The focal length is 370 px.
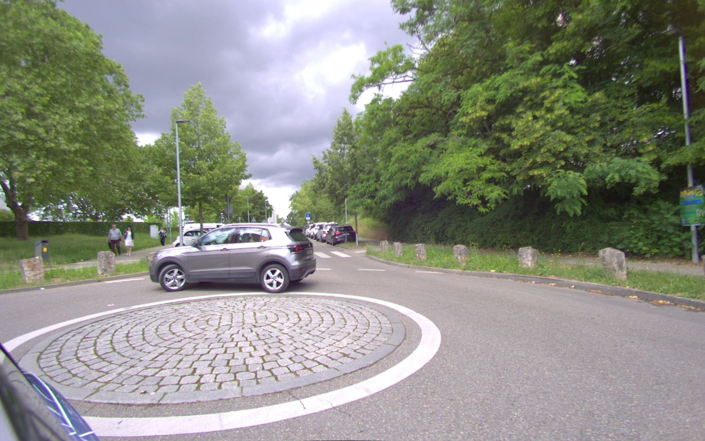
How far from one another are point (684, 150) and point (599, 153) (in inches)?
71.9

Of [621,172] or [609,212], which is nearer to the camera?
[621,172]

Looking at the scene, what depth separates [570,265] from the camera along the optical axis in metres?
9.49

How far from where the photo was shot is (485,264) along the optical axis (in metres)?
11.0

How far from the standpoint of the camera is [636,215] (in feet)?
35.8

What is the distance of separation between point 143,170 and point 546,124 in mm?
42468

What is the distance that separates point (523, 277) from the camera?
9.56 meters

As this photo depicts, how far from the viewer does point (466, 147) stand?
13.9m

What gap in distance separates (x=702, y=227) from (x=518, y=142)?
17.0 feet

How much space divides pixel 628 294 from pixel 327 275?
6934mm

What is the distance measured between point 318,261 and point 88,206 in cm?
5651

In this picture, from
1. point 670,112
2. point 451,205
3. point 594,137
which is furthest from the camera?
point 451,205

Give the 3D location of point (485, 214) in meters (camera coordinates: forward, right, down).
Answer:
(18.46, 6.96, -0.26)

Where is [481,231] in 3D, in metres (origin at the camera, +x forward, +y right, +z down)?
(16.50, 6.08, 0.53)

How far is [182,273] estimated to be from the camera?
873 cm

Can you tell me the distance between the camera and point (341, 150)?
24098 millimetres

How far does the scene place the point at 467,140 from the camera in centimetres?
1443

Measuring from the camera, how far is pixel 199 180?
20126 millimetres

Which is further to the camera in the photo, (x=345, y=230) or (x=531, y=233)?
(x=345, y=230)

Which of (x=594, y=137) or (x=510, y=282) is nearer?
(x=510, y=282)

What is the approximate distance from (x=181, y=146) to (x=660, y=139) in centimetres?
2038

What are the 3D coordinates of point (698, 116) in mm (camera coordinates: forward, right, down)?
(9616, 9235, -2615)

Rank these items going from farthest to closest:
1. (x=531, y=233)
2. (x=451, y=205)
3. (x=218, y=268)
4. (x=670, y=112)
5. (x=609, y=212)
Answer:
(x=451, y=205) > (x=531, y=233) > (x=609, y=212) > (x=670, y=112) > (x=218, y=268)
